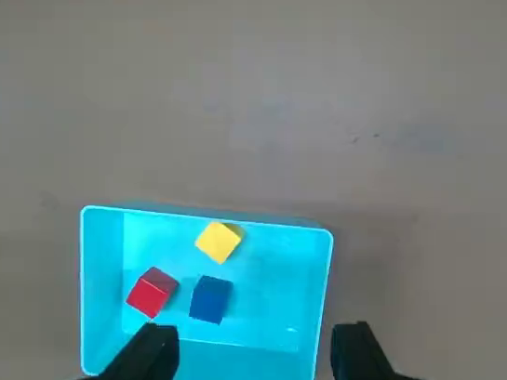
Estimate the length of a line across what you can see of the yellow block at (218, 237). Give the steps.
Actual span ≈ 5.0 cm
Opposite edges: (206, 227), (234, 250)
Span in the image = √((234 - 206)² + (250 - 227)²) = 36 px
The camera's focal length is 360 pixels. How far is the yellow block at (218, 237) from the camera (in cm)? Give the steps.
Depth = focal length × actual span / span in the image = 360 × 5.0 / 36 = 50.0 cm
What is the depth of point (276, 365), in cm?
54.8
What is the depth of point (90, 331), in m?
0.505
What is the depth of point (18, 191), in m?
0.546
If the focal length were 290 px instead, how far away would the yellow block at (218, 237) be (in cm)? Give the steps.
Depth = focal length × actual span / span in the image = 290 × 5.0 / 36 = 40.3 cm
